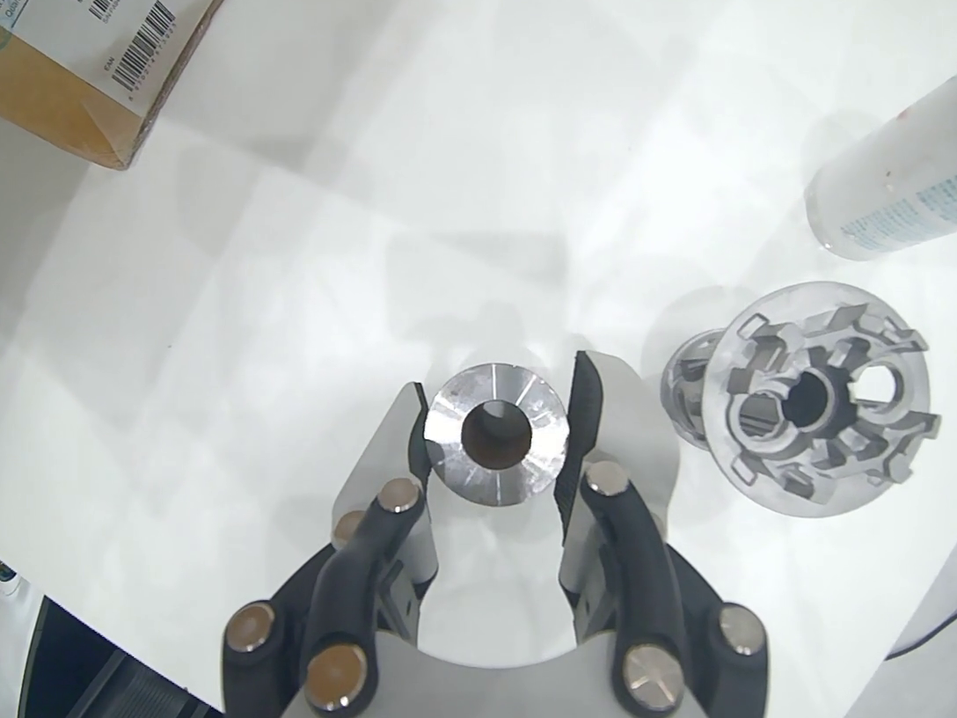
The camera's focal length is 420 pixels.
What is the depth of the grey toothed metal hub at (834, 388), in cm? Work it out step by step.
Actual size ≈ 5.4 cm
Edges: (715, 457), (922, 338)
Apparent size = √((922 − 715)² + (457 − 338)²) = 239 px
Depth = focal length × actual size / apparent size = 420 × 5.4 / 239 = 9.5 cm
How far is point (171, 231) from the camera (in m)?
0.163
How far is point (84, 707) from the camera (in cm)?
43.7
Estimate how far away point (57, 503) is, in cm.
17.2
